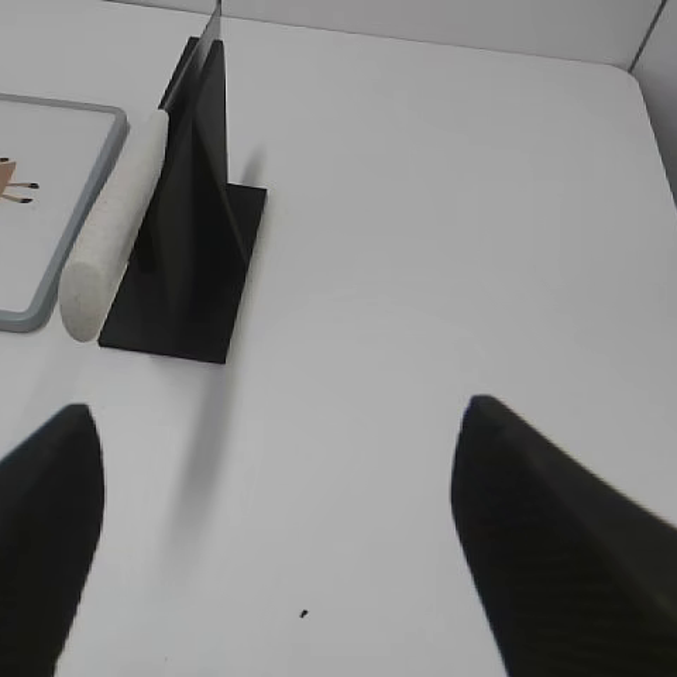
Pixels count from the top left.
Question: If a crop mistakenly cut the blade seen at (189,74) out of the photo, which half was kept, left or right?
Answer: right

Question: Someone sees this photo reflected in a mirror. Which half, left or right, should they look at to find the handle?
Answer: right

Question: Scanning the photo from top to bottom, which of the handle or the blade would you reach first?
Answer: the blade

